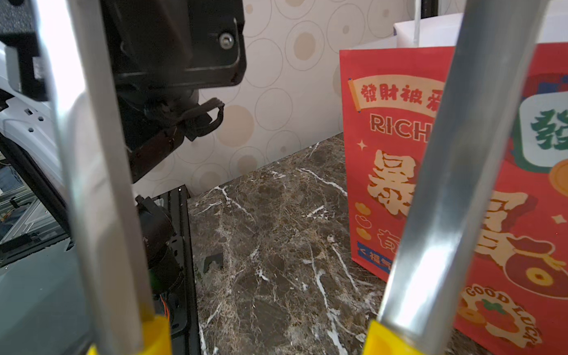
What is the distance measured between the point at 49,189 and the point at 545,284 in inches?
32.30

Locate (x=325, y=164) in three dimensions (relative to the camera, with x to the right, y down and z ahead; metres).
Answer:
(0.088, -0.028, 0.637)

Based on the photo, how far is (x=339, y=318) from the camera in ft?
1.152

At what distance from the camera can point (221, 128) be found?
0.687 m

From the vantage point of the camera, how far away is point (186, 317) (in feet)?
1.240

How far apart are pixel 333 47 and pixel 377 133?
1.642 ft

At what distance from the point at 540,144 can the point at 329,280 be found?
27.0 centimetres

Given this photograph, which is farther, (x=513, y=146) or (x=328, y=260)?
(x=328, y=260)

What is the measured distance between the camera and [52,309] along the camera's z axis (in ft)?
1.464

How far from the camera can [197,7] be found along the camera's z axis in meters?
0.114

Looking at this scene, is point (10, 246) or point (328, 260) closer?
point (328, 260)

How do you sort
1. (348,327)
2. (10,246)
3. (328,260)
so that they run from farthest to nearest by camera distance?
(10,246) > (328,260) > (348,327)

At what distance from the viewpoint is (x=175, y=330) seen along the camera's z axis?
0.365 m

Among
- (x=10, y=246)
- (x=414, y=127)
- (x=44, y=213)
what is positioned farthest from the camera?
(x=44, y=213)

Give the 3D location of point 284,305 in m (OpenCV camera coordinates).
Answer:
(-0.003, 0.164, 0.377)

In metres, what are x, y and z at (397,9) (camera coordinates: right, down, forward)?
(0.276, -0.394, 0.741)

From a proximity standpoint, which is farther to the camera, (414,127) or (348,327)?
(348,327)

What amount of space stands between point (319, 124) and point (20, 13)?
28.49 inches

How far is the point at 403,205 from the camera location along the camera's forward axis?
305 mm

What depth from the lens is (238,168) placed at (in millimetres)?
751

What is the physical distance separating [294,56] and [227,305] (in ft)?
1.801

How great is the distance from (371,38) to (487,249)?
0.630m

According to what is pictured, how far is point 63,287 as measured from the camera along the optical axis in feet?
1.599
